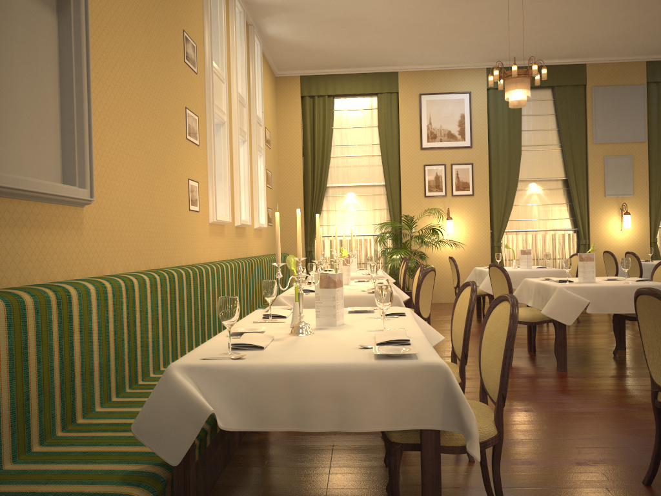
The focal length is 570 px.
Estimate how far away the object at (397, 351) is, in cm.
216.6
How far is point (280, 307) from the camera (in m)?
3.714
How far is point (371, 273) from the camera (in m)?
5.807
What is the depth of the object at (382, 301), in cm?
316.4
